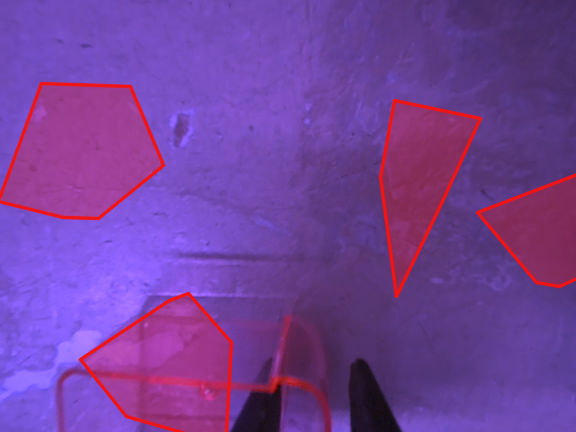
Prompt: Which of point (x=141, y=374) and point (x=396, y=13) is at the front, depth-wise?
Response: point (x=396, y=13)

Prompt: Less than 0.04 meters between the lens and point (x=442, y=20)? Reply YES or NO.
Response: NO

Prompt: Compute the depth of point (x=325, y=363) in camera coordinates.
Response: around 0.106 meters

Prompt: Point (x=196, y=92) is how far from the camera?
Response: around 0.090 meters

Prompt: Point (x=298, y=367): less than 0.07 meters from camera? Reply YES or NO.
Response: NO

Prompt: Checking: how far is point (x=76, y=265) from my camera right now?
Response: around 0.101 meters

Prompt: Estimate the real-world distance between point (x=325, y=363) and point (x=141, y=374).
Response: around 0.058 meters

